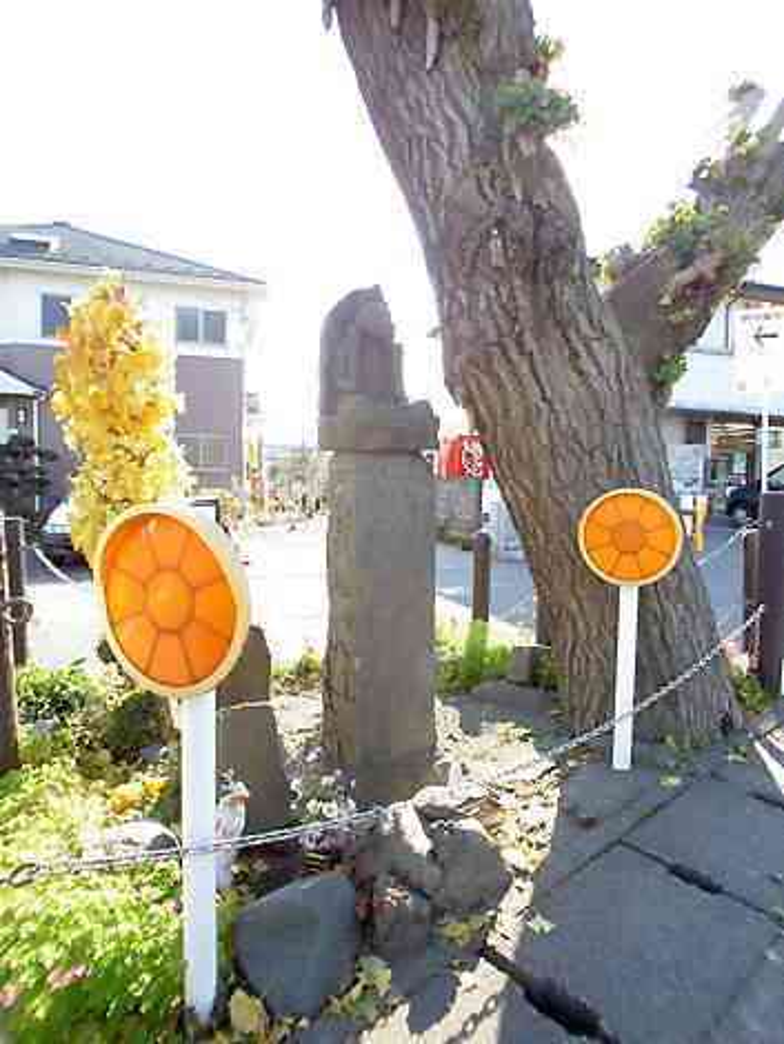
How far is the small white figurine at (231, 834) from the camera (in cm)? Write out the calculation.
Endpoints: (235, 782), (222, 890)
Physical span ~ 36.9 cm
Span in the image = sqrt((235 - 222)**2 + (890 - 782)**2) = 109 px
Focal length ~ 670 px
Distance = focal length * physical span / span in the image = 670 * 36.9 / 109 = 226.8 cm
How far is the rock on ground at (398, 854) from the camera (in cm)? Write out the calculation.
Endpoints: (410, 801), (410, 886)
Physical span ~ 28.5 cm
Span in the image = 886 - 801 = 85 px
Distance = focal length * physical span / span in the image = 670 * 28.5 / 85 = 224.6 cm
